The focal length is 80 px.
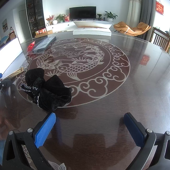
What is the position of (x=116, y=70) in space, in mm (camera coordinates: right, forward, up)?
(72, 173, 34)

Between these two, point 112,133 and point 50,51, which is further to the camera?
point 50,51

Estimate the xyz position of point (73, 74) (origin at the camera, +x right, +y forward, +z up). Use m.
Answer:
(-0.025, 0.169, 0.022)

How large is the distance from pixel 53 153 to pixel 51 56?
0.25 meters

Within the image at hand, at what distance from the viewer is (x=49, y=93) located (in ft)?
0.31

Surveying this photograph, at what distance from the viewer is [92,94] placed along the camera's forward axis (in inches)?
5.31

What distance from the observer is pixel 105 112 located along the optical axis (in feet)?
0.37

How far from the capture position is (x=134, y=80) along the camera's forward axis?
0.15 meters

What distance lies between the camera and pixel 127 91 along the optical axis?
136 mm

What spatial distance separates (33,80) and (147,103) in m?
0.21

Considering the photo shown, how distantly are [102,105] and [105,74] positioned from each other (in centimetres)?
7.1

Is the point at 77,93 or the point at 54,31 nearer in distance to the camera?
the point at 77,93

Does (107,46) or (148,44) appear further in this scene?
(148,44)

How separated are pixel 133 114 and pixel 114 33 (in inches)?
18.57

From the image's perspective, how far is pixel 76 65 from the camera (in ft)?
0.62

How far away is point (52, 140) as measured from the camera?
3.48 inches

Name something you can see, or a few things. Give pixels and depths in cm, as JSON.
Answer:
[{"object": "black velvet pouch", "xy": [48, 89], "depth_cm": 10.2}]

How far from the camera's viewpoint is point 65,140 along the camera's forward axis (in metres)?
0.09
